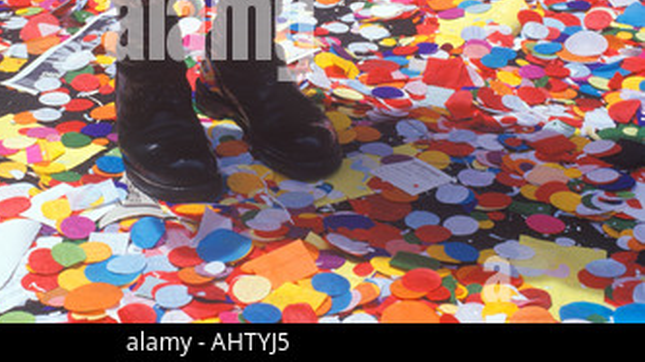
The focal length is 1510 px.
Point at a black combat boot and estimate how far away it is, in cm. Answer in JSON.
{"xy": [262, 84], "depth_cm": 186.7}
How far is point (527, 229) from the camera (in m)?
1.733
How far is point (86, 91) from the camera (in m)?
2.016
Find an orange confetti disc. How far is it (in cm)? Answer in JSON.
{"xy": [409, 312], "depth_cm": 161.2}
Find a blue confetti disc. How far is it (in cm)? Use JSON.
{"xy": [223, 246], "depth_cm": 170.9}
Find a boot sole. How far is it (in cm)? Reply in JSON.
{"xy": [258, 150], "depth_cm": 186.0}
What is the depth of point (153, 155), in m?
1.788
